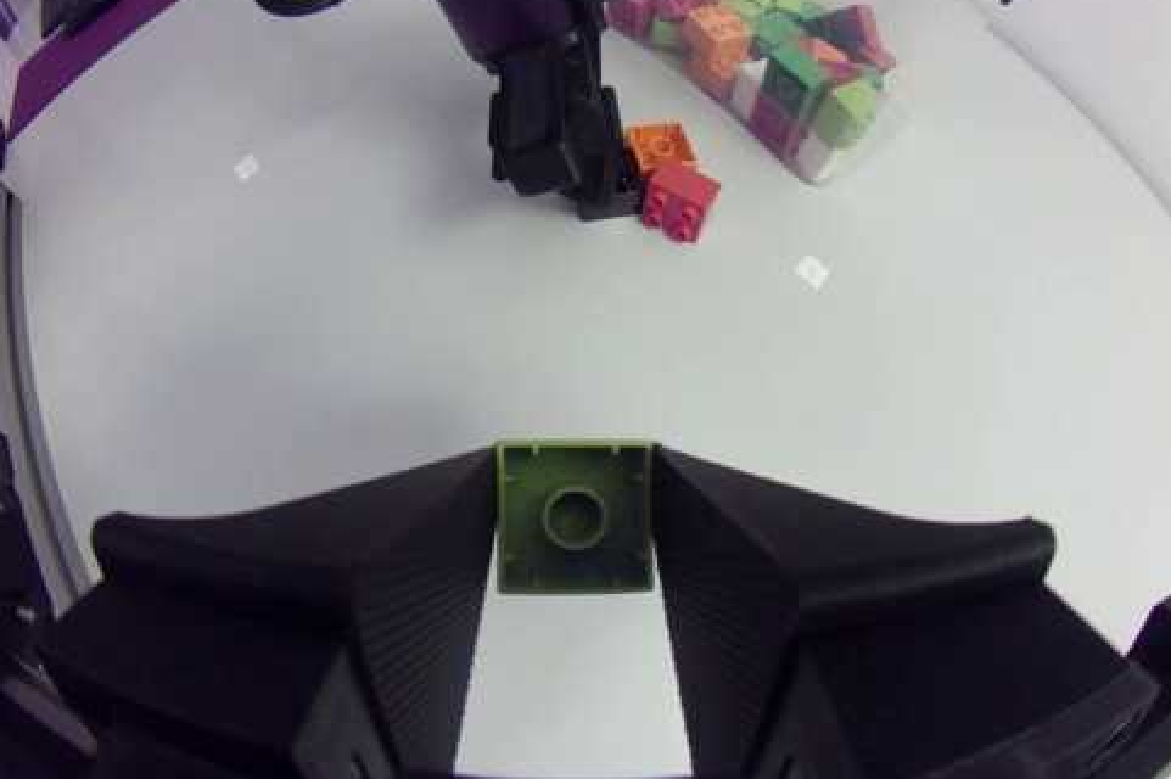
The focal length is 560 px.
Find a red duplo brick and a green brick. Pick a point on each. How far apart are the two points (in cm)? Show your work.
Red duplo brick: pixel (682, 193), depth ≈ 25.6 cm
Green brick: pixel (573, 485), depth ≈ 10.6 cm
Gap across the image ≈ 10.4 cm
Depth gap = 25.6 - 10.6 = 15.0 cm
Straight-line distance = √(gap across the image² + depth gap²) = √(10.4² + 15.0²) = 18.3 cm
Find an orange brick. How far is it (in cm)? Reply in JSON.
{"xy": [660, 144], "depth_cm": 28.5}
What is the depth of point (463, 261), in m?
0.274
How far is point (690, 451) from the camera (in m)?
0.235
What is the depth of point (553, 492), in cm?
10.3
